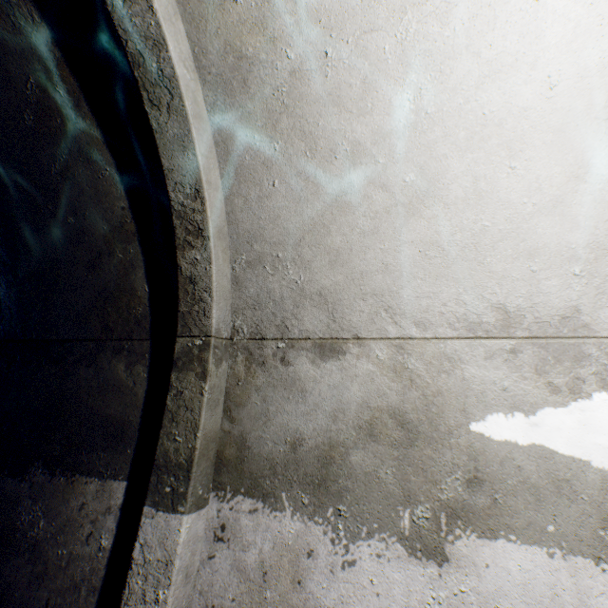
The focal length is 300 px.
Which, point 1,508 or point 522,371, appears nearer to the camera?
point 522,371

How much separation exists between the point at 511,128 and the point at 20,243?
11.8 feet

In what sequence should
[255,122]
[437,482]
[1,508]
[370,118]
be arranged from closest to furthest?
[437,482] < [370,118] < [255,122] < [1,508]

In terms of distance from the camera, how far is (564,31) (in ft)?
4.63

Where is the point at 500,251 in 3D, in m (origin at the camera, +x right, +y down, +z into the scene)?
(1.10, -0.30, 1.71)

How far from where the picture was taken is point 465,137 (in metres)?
1.65

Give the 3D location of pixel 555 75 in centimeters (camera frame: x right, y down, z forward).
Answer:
(123, -111, 148)

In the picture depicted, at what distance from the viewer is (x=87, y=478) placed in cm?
199

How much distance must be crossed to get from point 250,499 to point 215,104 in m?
2.33

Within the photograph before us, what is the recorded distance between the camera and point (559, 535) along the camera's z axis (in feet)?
4.46

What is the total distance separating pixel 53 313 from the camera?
248cm

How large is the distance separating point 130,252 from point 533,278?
2653mm

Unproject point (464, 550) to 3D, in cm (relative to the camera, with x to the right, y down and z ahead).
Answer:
(75, 115, 142)

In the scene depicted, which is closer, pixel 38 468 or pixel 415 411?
pixel 415 411

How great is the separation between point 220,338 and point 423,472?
1.37m

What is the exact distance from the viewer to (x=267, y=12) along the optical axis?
1.58m

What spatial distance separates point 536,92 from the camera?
1.52 meters

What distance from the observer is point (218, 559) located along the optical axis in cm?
163

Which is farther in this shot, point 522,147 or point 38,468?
point 38,468

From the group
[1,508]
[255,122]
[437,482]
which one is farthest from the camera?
[1,508]

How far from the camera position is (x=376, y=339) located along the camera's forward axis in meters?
1.83

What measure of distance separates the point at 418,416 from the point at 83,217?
2743mm

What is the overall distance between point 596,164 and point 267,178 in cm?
177
